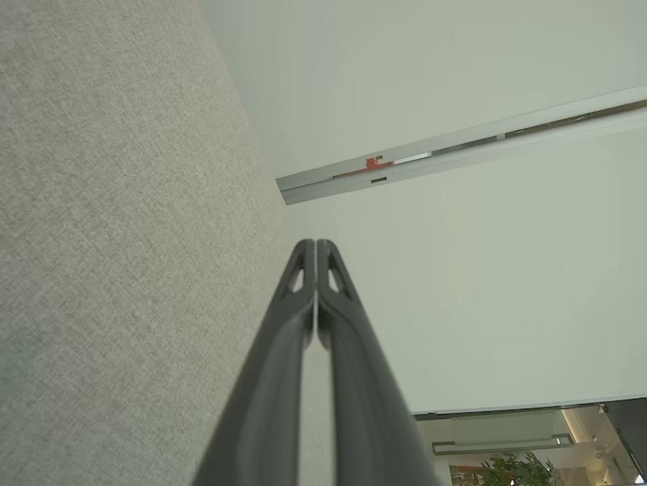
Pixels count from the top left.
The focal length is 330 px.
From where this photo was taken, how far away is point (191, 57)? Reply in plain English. The camera is separated from point (191, 57) by 27.8 cm.
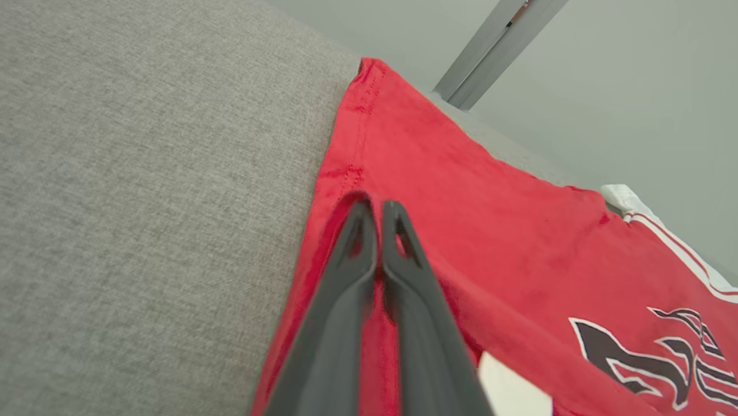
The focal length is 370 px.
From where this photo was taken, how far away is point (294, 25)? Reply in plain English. The camera is separated from point (294, 25) by 24.8 cm.
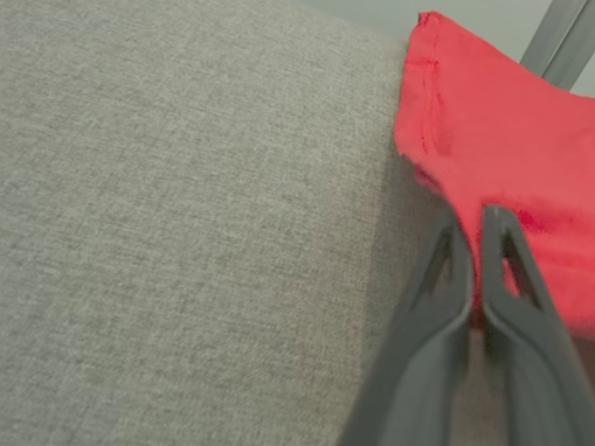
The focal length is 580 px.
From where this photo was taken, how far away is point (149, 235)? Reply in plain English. The camera is separated from point (149, 235) by 18.4 cm.
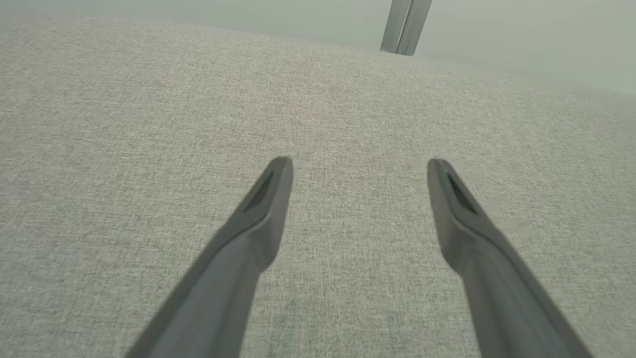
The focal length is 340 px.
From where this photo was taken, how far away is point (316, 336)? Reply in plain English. The camera is separated from point (316, 336) by 15.1 cm.
